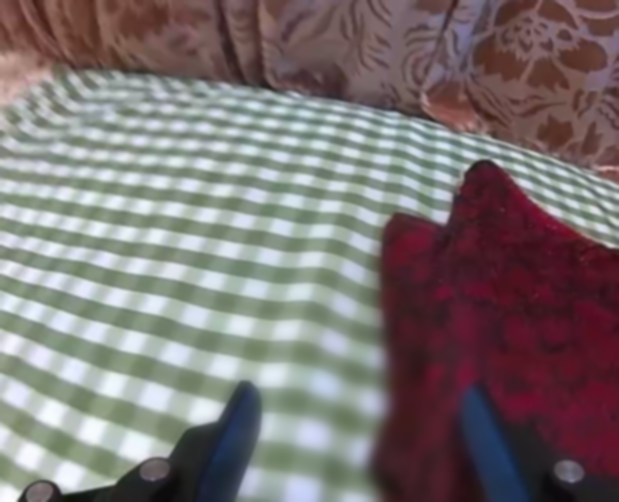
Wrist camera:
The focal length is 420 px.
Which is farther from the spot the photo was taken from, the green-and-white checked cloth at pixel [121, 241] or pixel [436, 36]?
Pixel [436, 36].
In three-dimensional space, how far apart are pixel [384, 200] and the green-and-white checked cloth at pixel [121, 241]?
20.3 cm.
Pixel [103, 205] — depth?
30.9 cm.
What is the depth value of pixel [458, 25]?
37.1 cm.
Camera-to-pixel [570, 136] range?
44.6 cm.
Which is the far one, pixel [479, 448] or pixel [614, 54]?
Pixel [614, 54].
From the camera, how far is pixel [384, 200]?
32.5 cm.
